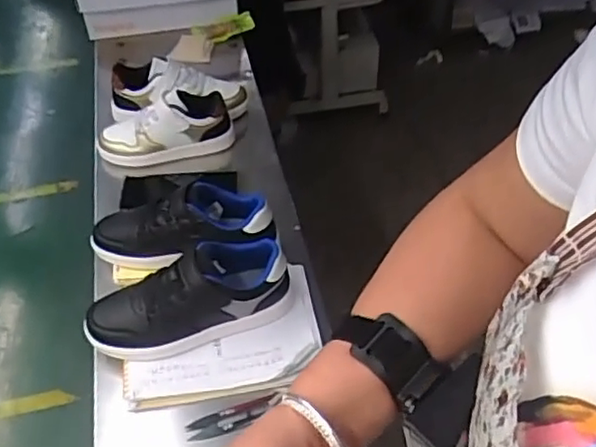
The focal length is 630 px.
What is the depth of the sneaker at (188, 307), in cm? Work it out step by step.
Opposite edges: (83, 332), (287, 263)
True size across the view ≈ 23.5 cm
Apparent size = √((287 − 83)² + (332 − 263)²) = 215 px
Depth = focal length × true size / apparent size = 630 × 23.5 / 215 = 68.9 cm
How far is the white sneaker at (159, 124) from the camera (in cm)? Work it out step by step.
Opposite edges: (97, 146), (232, 120)
True size across the view ≈ 20.0 cm
Apparent size = √((232 − 97)² + (146 − 120)²) = 137 px
Depth = focal length × true size / apparent size = 630 × 20.0 / 137 = 92.0 cm
